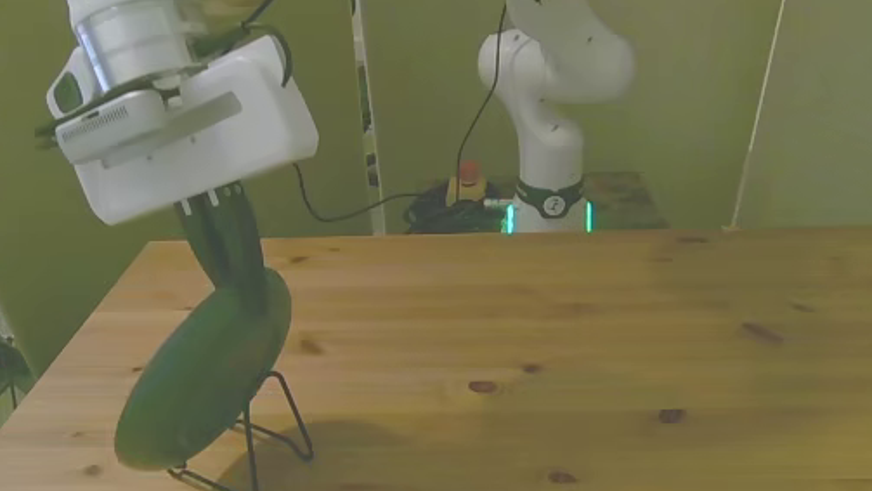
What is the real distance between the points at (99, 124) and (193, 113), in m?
0.079
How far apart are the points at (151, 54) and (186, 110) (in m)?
0.040
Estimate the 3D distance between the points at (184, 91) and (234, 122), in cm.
4.3
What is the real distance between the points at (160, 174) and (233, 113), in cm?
8.3
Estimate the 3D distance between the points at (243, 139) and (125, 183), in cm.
11.8
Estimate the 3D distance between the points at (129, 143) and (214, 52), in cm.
9.9
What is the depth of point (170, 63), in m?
0.444
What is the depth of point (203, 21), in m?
0.471
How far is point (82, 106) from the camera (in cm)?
47.6
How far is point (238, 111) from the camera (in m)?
0.443
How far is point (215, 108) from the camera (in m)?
0.452
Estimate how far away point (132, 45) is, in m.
0.435
